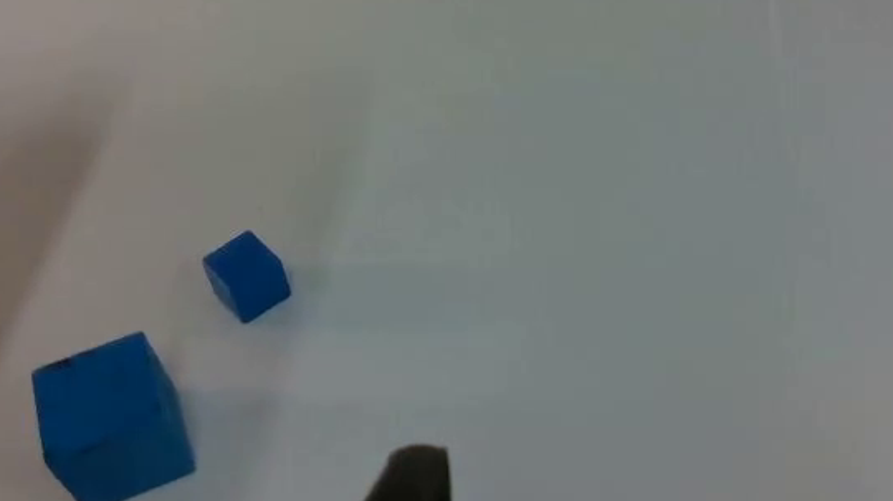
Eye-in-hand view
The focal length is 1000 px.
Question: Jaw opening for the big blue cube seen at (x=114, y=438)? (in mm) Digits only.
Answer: 60

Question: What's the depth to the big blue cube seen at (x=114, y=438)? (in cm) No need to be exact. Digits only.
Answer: 42

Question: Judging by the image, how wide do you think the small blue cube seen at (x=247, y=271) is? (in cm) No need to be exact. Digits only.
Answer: 4

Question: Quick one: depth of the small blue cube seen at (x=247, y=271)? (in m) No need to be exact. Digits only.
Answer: 0.50

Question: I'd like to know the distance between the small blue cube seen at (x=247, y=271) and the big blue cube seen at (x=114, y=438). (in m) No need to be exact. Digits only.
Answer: 0.11

